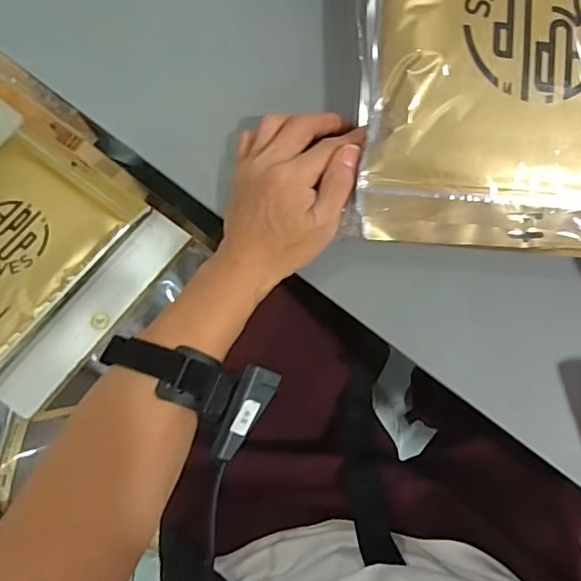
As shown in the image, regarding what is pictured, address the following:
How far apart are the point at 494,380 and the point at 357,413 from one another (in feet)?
0.518

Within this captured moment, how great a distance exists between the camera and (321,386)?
1.827 ft

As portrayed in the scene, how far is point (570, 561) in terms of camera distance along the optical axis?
0.468 meters

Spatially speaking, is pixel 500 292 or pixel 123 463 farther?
pixel 500 292

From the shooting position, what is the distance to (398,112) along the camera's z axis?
1.190ft

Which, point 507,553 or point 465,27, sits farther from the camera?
point 507,553

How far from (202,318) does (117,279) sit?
50.8cm

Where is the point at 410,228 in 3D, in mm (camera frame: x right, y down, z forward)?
(93, -48, 381)

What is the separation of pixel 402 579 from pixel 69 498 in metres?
0.230

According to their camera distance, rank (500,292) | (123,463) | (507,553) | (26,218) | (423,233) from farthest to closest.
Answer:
(26,218)
(507,553)
(500,292)
(423,233)
(123,463)

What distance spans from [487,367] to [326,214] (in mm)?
188

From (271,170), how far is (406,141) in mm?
99

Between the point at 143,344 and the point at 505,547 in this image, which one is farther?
the point at 505,547

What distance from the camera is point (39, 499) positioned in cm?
34.4

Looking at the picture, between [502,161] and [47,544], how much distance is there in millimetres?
365

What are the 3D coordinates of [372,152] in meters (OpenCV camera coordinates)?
(0.064, -0.102, 0.373)

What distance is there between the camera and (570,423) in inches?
15.78

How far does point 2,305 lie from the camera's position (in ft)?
2.695

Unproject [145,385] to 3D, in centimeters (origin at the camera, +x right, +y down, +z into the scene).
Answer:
(-8.5, 5.8, 35.9)

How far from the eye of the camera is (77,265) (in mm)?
816

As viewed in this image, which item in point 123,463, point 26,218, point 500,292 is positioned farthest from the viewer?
point 26,218

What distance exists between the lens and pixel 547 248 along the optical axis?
0.374m

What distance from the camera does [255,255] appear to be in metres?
0.391
